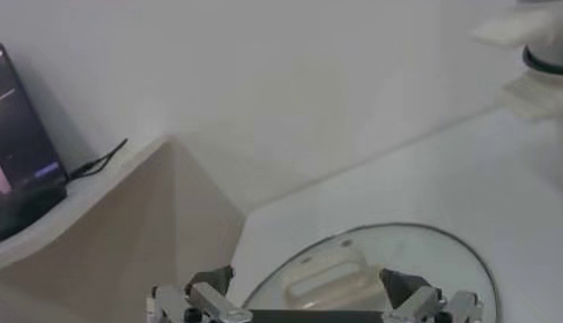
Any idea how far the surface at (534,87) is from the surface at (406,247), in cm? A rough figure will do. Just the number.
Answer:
20
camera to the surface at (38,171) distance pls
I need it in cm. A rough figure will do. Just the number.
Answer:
67
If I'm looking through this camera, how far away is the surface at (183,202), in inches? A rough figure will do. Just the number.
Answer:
29
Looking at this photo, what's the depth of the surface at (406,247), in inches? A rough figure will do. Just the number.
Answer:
16
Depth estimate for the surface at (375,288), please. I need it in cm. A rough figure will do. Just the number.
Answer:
33
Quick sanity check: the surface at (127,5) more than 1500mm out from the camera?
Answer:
No
